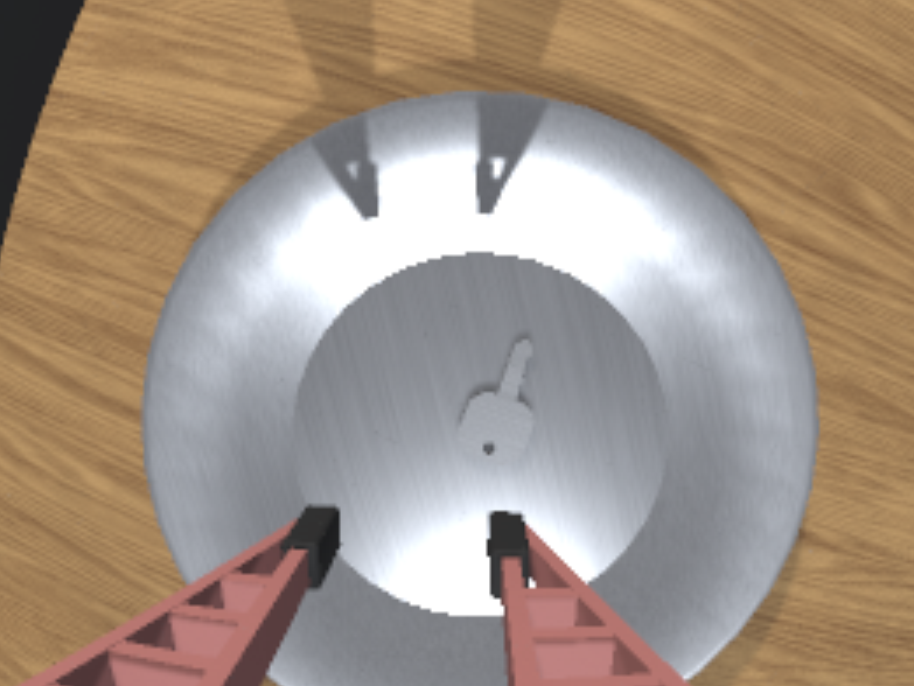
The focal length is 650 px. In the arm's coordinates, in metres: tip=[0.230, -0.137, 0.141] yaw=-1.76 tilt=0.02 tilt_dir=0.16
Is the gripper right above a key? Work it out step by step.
Key: pixel (499, 414)
Spot straight below the gripper: (442, 422)
Offset right in the image ≈ 0.019 m
Offset up in the image ≈ 0.004 m
Image right, in the arm's axes = (cos(yaw), sin(yaw)) = (cos(-1.76), sin(-1.76)) = (-0.188, -0.982)
Image up, in the arm's axes = (-sin(yaw), cos(yaw)) = (0.982, -0.188)
Move = offset right * image right + offset up * image up = 0.019 * (-0.188, -0.982) + 0.004 * (0.982, -0.188) = (0.000, -0.019) m
New position = tip + move = (0.230, -0.137) + (0.000, -0.019) = (0.230, -0.156) m
Distance to move = sqrt(0.000^2 + (-0.019)^2) = 0.019 m
Lined up (within 0.02 m)? 0.019 < 0.02, so yes
